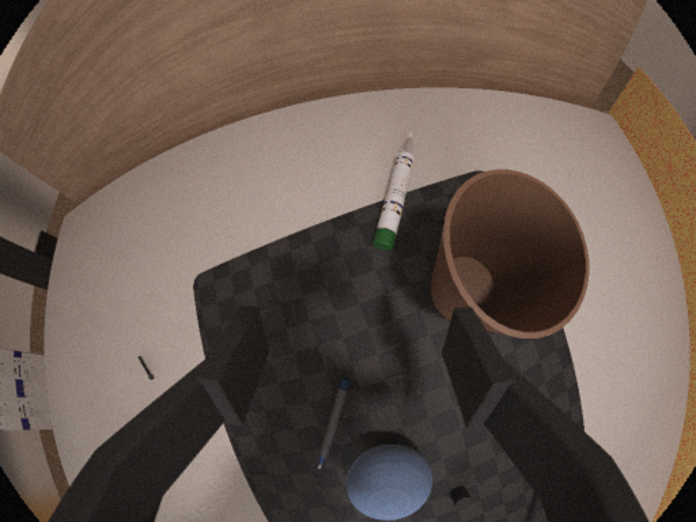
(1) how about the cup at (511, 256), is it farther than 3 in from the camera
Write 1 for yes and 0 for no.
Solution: 1
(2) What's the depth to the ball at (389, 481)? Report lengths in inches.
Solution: 4.6 in
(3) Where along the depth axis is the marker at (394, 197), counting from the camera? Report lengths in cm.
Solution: 22.3 cm
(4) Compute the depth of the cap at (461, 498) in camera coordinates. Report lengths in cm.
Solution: 13.1 cm
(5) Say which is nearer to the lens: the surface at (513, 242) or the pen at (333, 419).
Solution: The surface at (513, 242)
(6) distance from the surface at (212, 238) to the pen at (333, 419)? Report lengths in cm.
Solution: 23.1 cm
